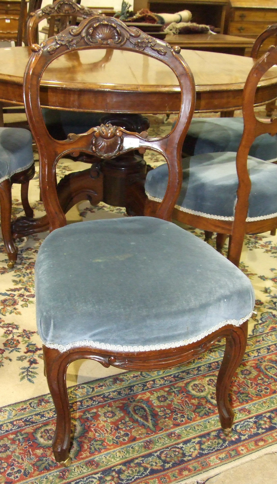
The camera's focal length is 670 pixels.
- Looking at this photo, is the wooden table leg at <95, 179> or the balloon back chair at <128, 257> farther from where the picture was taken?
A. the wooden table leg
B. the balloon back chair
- A
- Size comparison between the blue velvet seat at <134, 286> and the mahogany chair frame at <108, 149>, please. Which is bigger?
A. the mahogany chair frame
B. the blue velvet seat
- A
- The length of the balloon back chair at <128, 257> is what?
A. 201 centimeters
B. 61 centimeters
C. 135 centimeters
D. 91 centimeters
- D
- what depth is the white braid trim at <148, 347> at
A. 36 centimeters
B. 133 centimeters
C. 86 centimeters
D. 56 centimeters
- B
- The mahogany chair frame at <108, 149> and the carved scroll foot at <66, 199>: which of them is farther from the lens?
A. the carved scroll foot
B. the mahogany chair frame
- A
